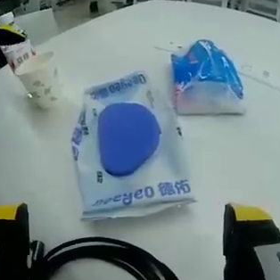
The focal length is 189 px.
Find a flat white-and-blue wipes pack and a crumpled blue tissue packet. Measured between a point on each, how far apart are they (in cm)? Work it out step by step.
Flat white-and-blue wipes pack: at (127, 142), depth ≈ 21.3 cm
Crumpled blue tissue packet: at (206, 77), depth ≈ 21.4 cm
Difference in the image plane ≈ 12.5 cm
Depth difference = 21.4 - 21.3 = 0.1 cm
Distance = √(difference in the image plane² + depth difference²) = √(12.5² + 0.1²) = 12.5 cm
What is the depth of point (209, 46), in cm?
26.3
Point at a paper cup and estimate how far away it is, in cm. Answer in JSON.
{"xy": [40, 79], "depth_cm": 26.2}
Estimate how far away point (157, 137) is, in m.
0.207
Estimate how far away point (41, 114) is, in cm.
30.3
